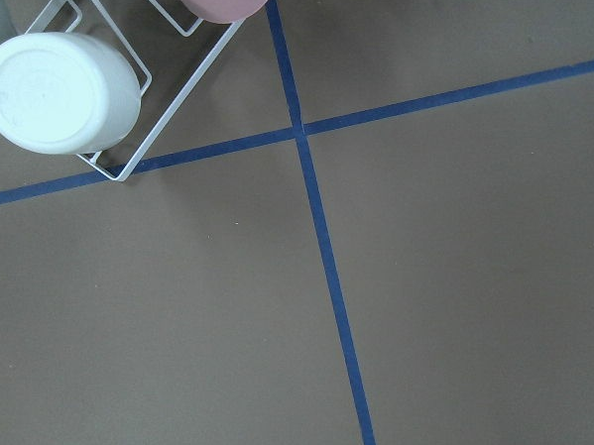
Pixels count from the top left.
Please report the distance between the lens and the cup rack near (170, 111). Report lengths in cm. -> around 37.4 centimetres
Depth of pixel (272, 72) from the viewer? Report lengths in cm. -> around 37.8 centimetres
